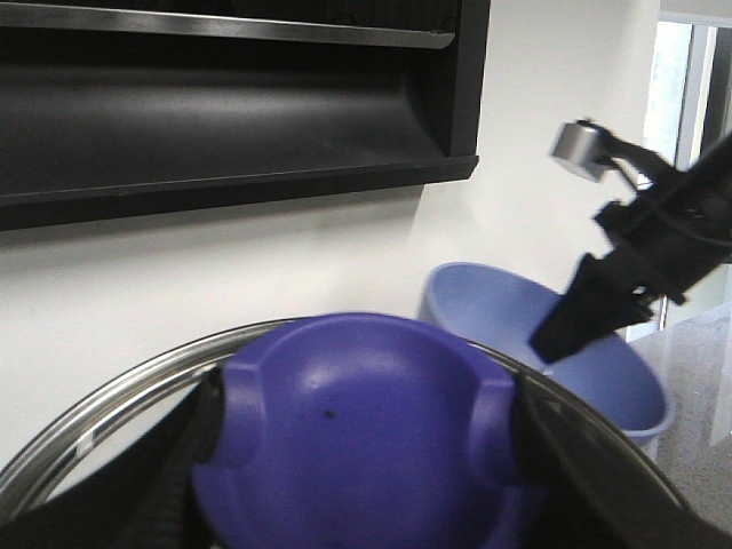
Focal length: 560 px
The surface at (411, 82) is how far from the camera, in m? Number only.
0.520
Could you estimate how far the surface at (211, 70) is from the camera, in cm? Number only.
42.6
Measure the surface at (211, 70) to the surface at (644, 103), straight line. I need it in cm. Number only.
58.0
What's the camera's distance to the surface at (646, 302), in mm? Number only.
323
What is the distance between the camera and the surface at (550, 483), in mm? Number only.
78
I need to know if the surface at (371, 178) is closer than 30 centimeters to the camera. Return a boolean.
false
